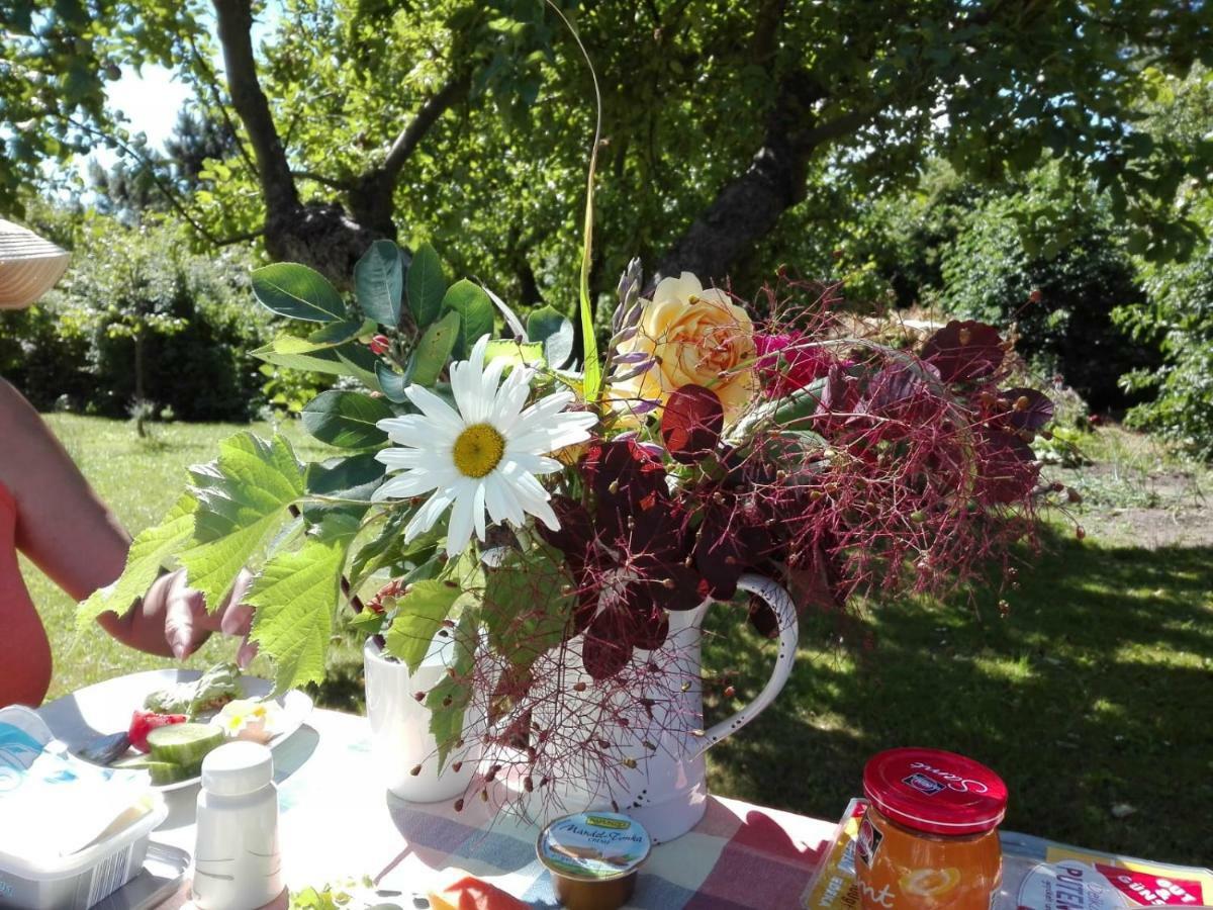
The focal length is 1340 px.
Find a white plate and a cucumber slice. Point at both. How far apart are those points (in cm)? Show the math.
White plate: pixel (129, 697), depth: about 95.6 cm
Cucumber slice: pixel (158, 769), depth: about 82.5 cm
Offset in the image plane: about 6.7 cm
Depth offset = 95.6 - 82.5 = 13.1 cm
Straight-line distance = sqrt(offset in the image plane^2 + depth offset^2) = sqrt(6.7^2 + 13.1^2) = 14.7 cm
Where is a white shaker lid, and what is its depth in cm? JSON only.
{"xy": [238, 768], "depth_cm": 69.3}
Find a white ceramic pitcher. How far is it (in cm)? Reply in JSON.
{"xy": [675, 727], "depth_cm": 72.2}
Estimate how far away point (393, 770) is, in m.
0.820
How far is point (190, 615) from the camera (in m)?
0.942
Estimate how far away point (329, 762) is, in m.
0.880
